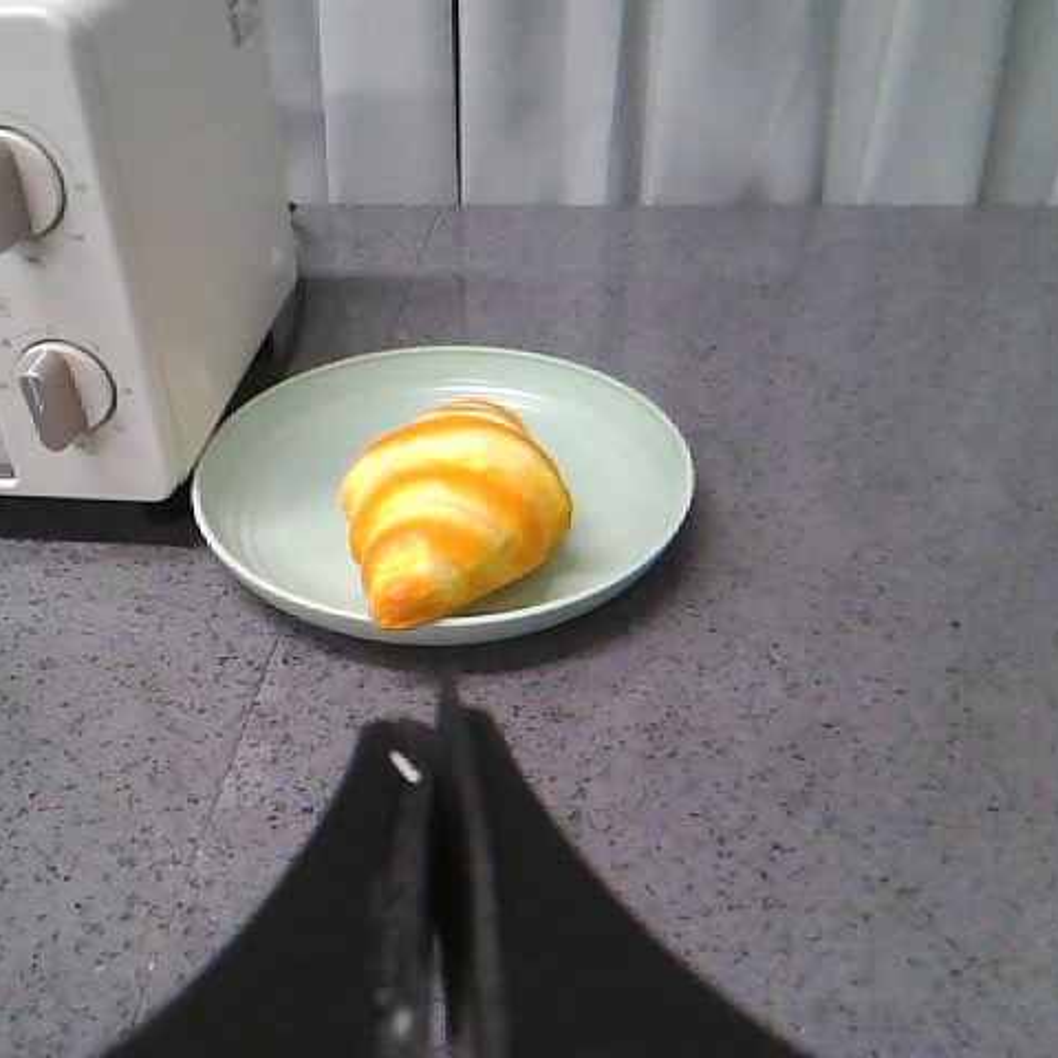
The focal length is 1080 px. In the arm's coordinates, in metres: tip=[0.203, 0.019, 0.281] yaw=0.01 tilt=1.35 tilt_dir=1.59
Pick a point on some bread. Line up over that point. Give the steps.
Bread: pixel (457, 505)
Spot straight below the gripper: below the image
Error right in the image ≈ 0.004 m
Error up in the image ≈ 0.217 m
Image right, in the arm's axes = (cos(yaw), sin(yaw)) = (cos(0.01), sin(0.01)) = (1.000, 0.010)
Image up, in the arm's axes = (-sin(yaw), cos(yaw)) = (-0.010, 1.000)
Move = error right * image right + error up * image up = 0.004 * (1.000, 0.010) + 0.217 * (-0.010, 1.000) = (0.002, 0.217) m
New position = tip + move = (0.203, 0.019) + (0.002, 0.217) = (0.205, 0.236) m
Length of the move = sqrt(0.002^2 + 0.217^2) = 0.217 m
Lined up before moving (within 0.02 m)? 0.217 >= 0.02, so no
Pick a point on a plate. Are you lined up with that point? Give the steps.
Plate: pixel (272, 468)
Spot straight below the gripper: below the image
Error right in the image ≈ -0.073 m
Error up in the image ≈ 0.313 m
Image right, in the arm's axes = (cos(yaw), sin(yaw)) = (cos(0.01), sin(0.01)) = (1.000, 0.010)
Image up, in the arm's axes = (-sin(yaw), cos(yaw)) = (-0.010, 1.000)
Move = error right * image right + error up * image up = -0.073 * (1.000, 0.010) + 0.313 * (-0.010, 1.000) = (-0.076, 0.312) m
New position = tip + move = (0.203, 0.019) + (-0.076, 0.312) = (0.127, 0.331) m
Length of the move = sqrt((-0.076)^2 + 0.312^2) = 0.321 m
Lined up (within 0.02 m)? 0.321 >= 0.02, so no
